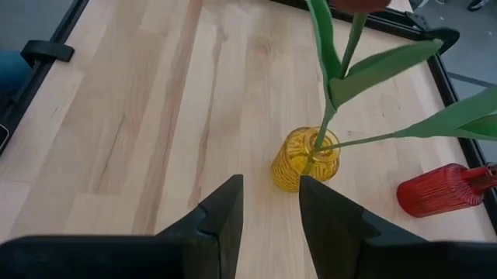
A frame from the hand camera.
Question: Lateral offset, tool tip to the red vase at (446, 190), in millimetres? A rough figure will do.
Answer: Looks like 247 mm right.

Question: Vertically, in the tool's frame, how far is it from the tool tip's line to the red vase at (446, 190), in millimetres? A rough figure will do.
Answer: Shift 121 mm down to line up.

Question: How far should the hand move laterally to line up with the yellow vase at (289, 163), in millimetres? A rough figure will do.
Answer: Approximately 35 mm right.

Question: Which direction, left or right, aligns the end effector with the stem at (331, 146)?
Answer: Easy: right.

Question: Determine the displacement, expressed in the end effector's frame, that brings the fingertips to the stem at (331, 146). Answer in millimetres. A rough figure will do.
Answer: Move 82 mm right, 52 mm down and 170 mm forward.

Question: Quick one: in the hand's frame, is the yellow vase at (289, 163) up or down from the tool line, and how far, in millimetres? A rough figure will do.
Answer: Move 73 mm down.

